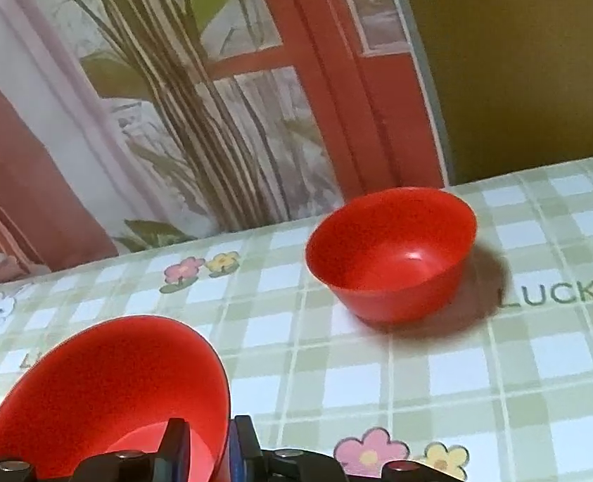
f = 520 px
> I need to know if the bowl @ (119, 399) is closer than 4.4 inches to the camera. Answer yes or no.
no
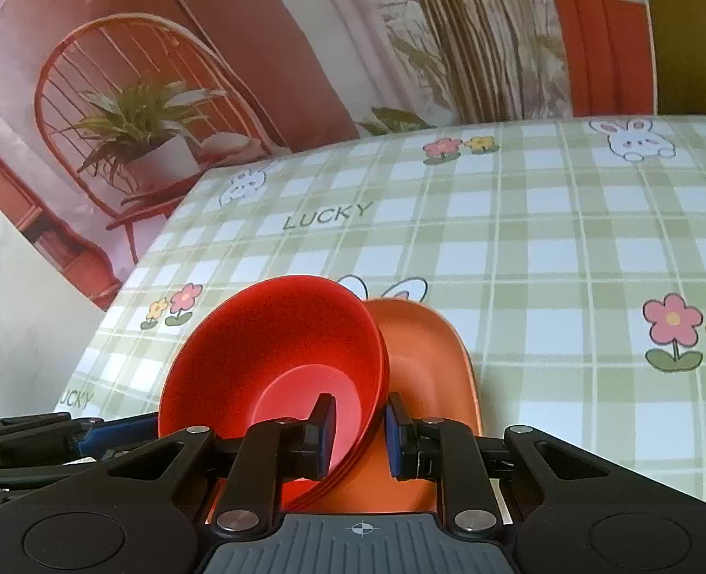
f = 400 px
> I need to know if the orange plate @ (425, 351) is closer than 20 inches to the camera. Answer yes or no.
yes
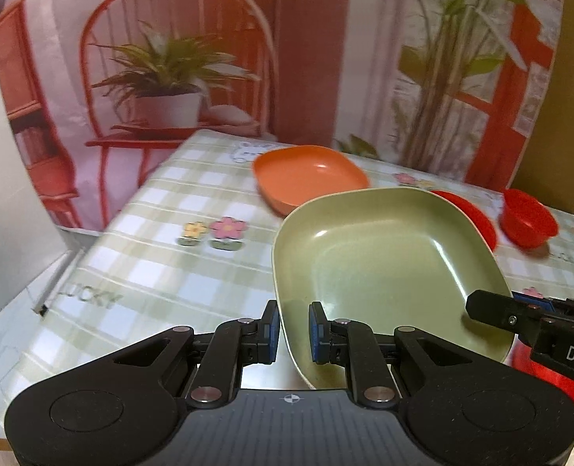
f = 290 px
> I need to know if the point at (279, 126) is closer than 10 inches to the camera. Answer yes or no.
no
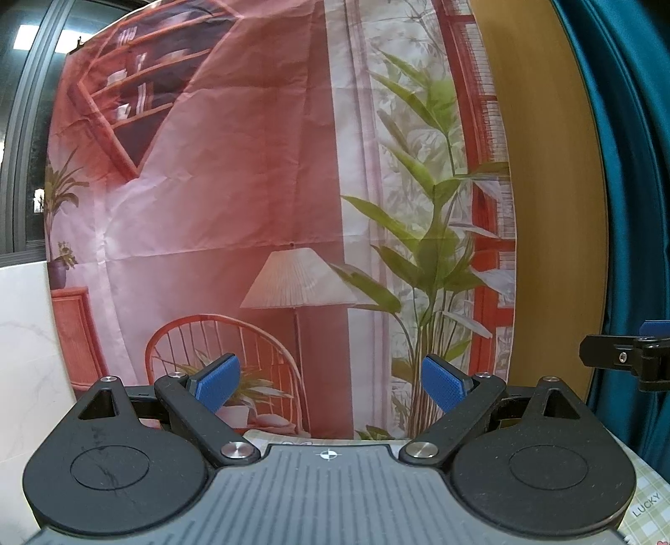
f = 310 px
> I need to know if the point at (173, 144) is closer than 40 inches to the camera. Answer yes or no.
yes
